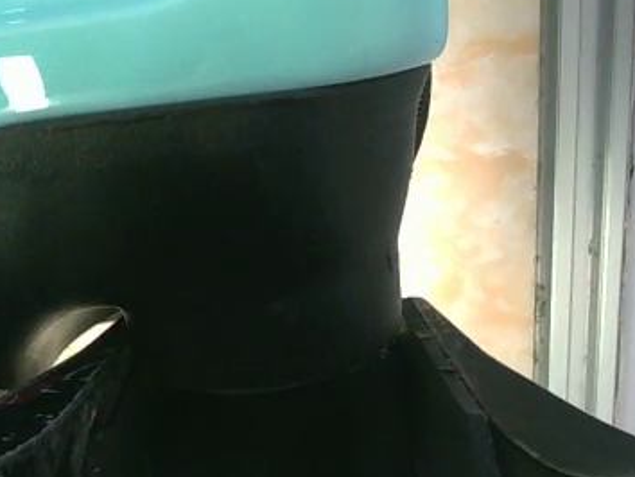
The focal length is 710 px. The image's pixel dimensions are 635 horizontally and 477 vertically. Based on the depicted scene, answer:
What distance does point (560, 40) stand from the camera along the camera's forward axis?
0.988 ft

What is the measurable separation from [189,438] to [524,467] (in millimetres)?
60

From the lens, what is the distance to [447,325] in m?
0.123

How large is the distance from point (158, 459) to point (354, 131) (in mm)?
63

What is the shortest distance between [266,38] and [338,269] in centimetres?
3.4

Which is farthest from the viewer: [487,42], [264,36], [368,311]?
[487,42]

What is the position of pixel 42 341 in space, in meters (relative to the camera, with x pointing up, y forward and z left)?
(-0.015, 0.103, 0.040)

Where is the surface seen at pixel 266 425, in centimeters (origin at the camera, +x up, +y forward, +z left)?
(-2.8, 10.7, 0.8)

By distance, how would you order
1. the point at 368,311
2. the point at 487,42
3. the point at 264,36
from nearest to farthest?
the point at 264,36
the point at 368,311
the point at 487,42

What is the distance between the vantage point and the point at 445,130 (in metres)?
0.309

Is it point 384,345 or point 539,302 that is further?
point 539,302

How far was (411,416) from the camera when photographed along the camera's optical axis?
0.389ft

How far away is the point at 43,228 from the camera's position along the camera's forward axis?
0.092 metres

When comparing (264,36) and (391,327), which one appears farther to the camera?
(391,327)

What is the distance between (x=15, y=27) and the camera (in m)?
0.081

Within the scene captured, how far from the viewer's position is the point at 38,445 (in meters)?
0.071

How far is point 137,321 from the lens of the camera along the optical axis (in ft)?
0.331

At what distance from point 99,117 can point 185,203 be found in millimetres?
16

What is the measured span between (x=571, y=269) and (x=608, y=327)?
0.131 ft

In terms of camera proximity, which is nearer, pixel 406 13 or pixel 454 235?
pixel 406 13

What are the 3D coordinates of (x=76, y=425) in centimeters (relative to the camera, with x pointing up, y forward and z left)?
(-2.1, 8.0, 2.7)

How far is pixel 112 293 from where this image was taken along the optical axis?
9.7 cm

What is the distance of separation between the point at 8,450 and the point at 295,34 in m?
0.056
